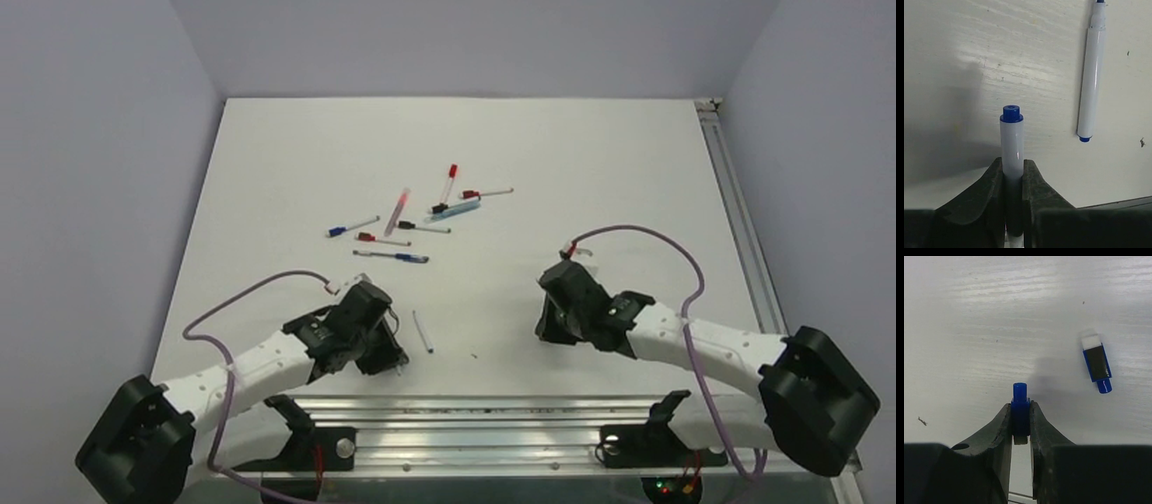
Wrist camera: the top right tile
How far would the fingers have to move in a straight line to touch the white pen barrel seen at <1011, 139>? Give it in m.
0.045 metres
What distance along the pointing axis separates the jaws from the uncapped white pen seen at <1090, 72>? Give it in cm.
3.4 centimetres
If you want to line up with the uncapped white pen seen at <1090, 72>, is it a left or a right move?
right
